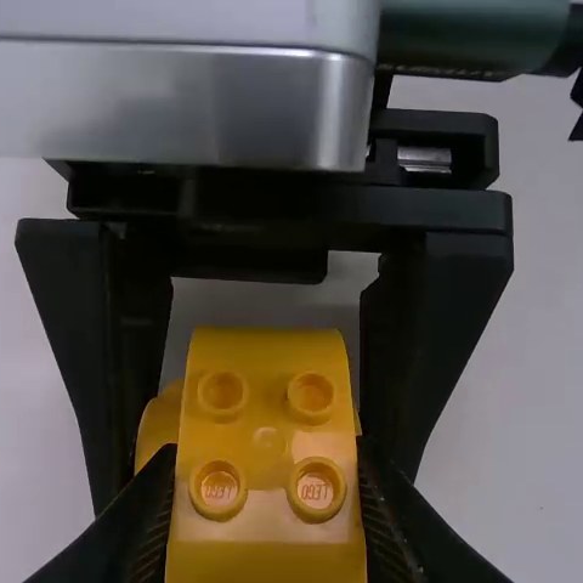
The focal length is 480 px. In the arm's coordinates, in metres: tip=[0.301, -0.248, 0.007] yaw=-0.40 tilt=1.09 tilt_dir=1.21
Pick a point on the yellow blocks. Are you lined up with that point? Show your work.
Yellow blocks: pixel (267, 450)
Where the gripper would land, going straight down: (266, 468)
Error right in the picture ≈ 0.001 m
Error up in the picture ≈ 0.000 m
Picture right, in the arm's axes = (cos(yaw), sin(yaw)) = (cos(-0.40), sin(-0.40)) = (0.921, -0.389)
Picture up, in the arm's axes = (-sin(yaw), cos(yaw)) = (0.389, 0.921)
Move = error right × picture right + error up × picture up = 0.001 × (0.921, -0.389) + 0.000 × (0.389, 0.921) = (0.001, 0.000) m
Goal = tip + move = (0.301, -0.248) + (0.001, 0.000) = (0.302, -0.248) m
Distance to move = √(0.001² + 0.000²) = 0.001 m
Lined up (within 0.02 m)? 0.001 < 0.02, so yes
